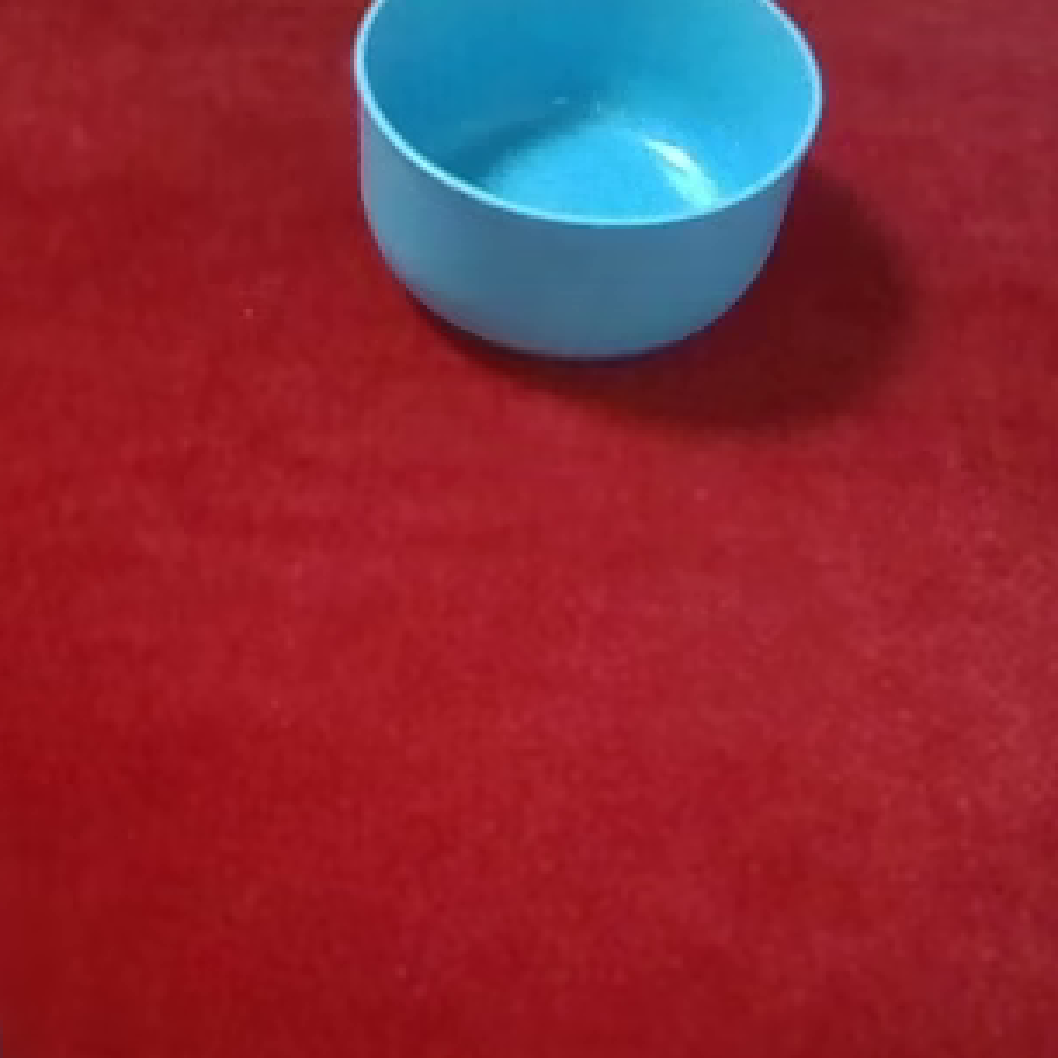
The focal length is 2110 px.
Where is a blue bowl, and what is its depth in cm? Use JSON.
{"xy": [587, 105], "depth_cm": 57.8}
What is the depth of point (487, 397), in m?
0.52
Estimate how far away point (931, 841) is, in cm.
44.4
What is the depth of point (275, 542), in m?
0.48
